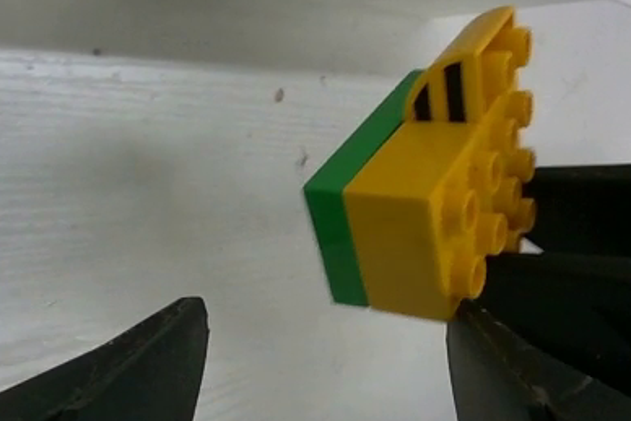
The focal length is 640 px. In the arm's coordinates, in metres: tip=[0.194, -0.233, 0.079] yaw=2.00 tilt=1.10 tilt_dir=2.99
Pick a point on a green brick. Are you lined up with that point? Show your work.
Green brick: pixel (326, 202)
Going straight down, the gripper lands at: (334, 312)
Gap right in the image ≈ -0.015 m
Gap up in the image ≈ 0.025 m
Image right, in the arm's axes = (cos(yaw), sin(yaw)) = (cos(2.00), sin(2.00)) = (-0.416, 0.909)
Image up, in the arm's axes = (-sin(yaw), cos(yaw)) = (-0.909, -0.416)
Move = gap right × image right + gap up × image up = -0.015 × (-0.416, 0.909) + 0.025 × (-0.909, -0.416) = (-0.016, -0.024) m
Target = tip + move = (0.194, -0.233) + (-0.016, -0.024) = (0.178, -0.257) m
Distance to move = √((-0.016)² + (-0.024)²) = 0.029 m
Lined up (within 0.02 m)? 0.029 ≥ 0.02, so no
